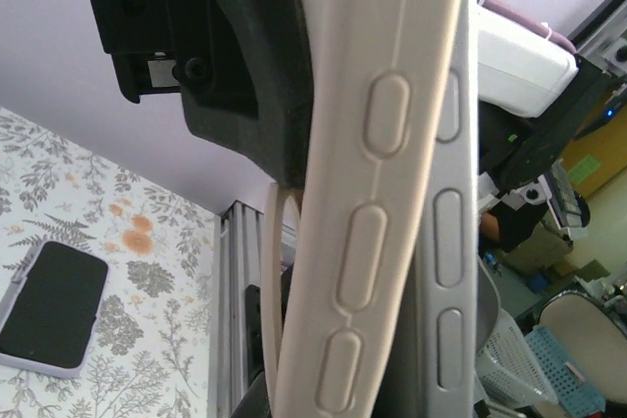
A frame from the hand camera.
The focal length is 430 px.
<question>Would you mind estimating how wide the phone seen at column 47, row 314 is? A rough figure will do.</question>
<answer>84 mm.</answer>
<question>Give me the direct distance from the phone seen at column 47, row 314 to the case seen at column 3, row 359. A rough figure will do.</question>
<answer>55 mm.</answer>
